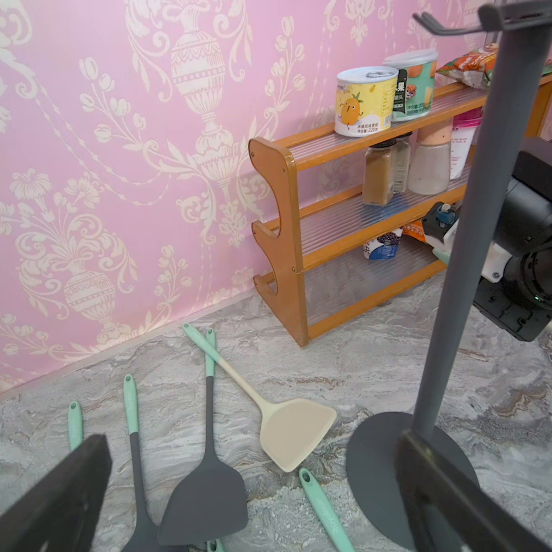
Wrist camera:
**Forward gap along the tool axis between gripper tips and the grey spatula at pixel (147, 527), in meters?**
Something like 0.130 meters.

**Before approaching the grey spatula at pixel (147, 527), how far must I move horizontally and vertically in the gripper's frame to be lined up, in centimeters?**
To center the grey spatula at pixel (147, 527) on the tool axis, the gripper moves 12.1 centimeters to the left and 31.7 centimeters down.

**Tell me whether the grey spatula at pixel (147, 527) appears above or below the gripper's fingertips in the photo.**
The grey spatula at pixel (147, 527) appears below the gripper's fingertips in the photo.

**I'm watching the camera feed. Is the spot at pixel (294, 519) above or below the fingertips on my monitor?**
In the photo, the spot at pixel (294, 519) is below the fingertips.

